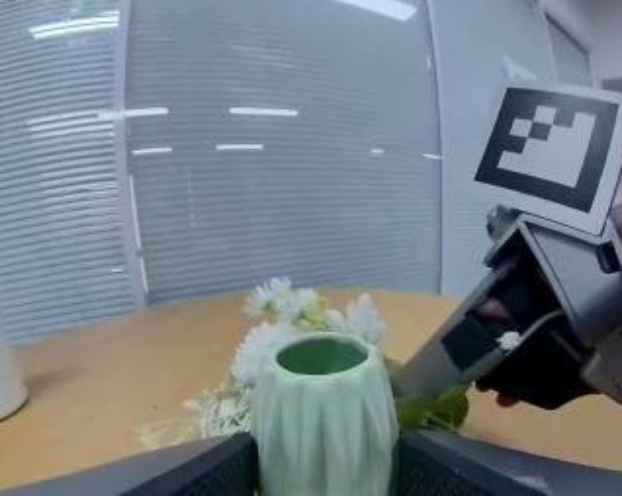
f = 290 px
depth at the green vase seen at (323, 414) (centimetres): 7.2
the spot at (130, 225) distance from lens (centimetres): 69.9
closer to viewer the spot at (233, 231) vs the spot at (399, 65): spot at (233, 231)
closest to lens, the spot at (180, 141) or the spot at (415, 207): spot at (180, 141)
the green vase seen at (323, 414) → the spot at (180, 141) length (centimetres): 82.6
sensor-to-spot at (484, 63) distance (centimetres): 117.7
